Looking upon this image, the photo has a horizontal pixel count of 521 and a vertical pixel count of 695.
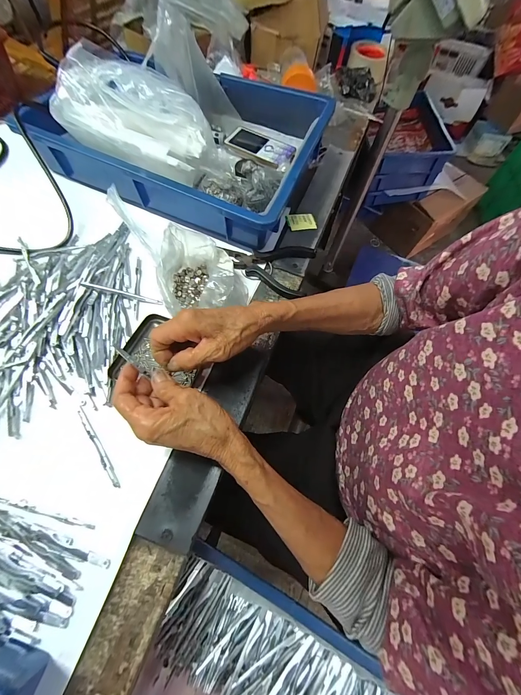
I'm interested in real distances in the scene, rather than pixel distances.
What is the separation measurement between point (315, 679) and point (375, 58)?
1181 millimetres

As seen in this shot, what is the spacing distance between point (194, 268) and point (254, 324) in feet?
0.60

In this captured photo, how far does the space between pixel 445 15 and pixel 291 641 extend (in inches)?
36.14

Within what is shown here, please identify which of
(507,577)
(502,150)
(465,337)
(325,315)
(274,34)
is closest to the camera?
(507,577)

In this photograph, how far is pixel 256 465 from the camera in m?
0.23

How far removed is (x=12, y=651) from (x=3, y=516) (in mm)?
100

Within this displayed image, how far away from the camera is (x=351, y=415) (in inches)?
13.66

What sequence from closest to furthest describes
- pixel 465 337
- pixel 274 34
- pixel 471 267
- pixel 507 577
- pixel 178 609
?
pixel 507 577 < pixel 465 337 < pixel 471 267 < pixel 178 609 < pixel 274 34

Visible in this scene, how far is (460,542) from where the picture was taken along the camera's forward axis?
7.71 inches

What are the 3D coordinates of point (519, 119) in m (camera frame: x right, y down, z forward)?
(1.514, -1.328, 1.606)

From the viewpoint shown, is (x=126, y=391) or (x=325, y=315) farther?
(x=325, y=315)

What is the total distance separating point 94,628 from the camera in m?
0.23

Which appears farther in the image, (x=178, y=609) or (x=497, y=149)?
(x=497, y=149)

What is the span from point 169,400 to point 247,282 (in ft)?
0.73

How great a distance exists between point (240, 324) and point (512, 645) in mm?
260

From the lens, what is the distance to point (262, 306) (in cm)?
28.5

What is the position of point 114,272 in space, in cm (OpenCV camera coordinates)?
(-20.5, -10.5, 38.6)

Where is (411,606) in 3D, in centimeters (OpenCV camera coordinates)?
(10.5, 18.0, 19.2)

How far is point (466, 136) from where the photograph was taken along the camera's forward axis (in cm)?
196.2

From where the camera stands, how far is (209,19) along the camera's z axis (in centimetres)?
64.3

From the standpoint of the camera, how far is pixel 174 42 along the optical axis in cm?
40.9

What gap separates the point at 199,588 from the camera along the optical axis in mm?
356

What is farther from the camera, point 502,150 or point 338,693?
point 502,150
